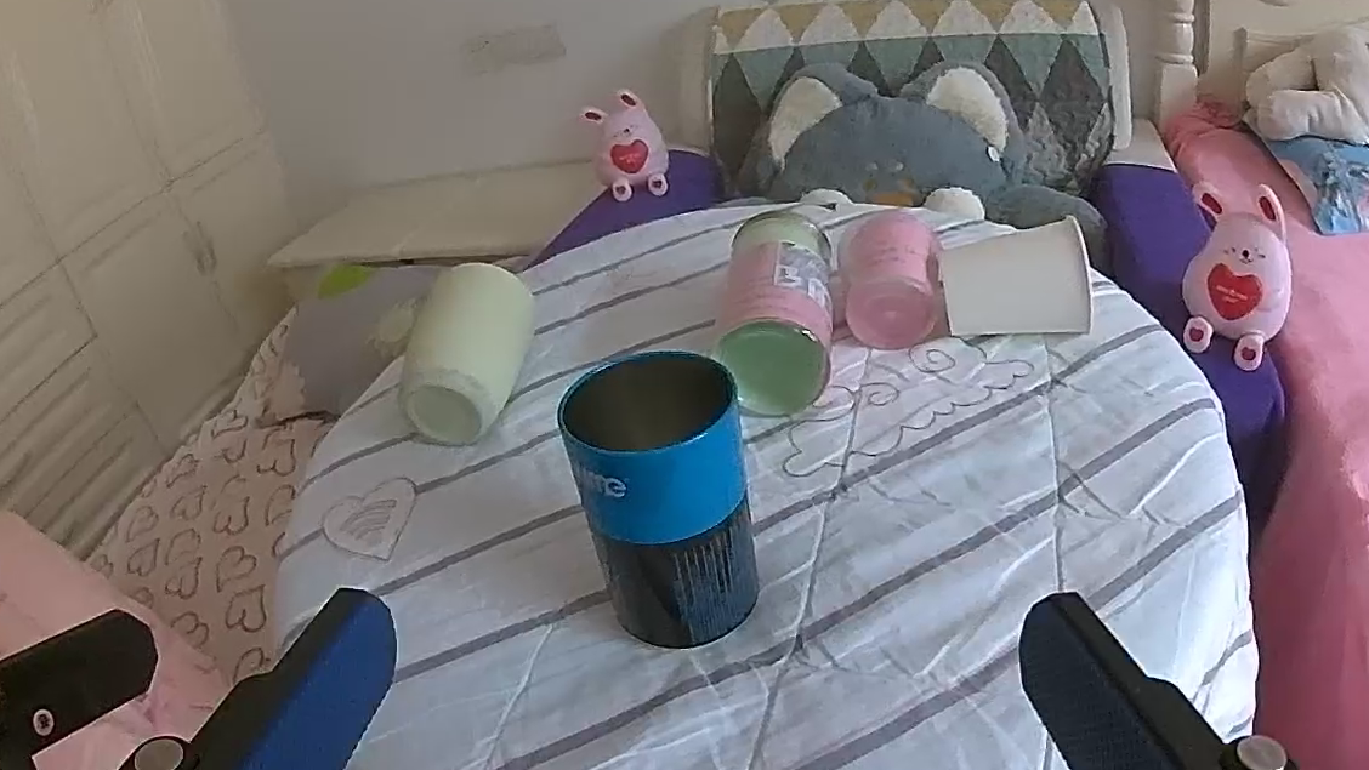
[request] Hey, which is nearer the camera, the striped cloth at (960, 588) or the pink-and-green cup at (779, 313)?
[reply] The striped cloth
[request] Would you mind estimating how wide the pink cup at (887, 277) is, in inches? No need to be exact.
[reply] 2 in
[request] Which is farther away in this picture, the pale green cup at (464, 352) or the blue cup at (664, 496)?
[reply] The pale green cup
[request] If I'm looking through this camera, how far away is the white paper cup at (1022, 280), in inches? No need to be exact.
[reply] 16 in
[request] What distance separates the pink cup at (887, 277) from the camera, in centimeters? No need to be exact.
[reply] 43 cm
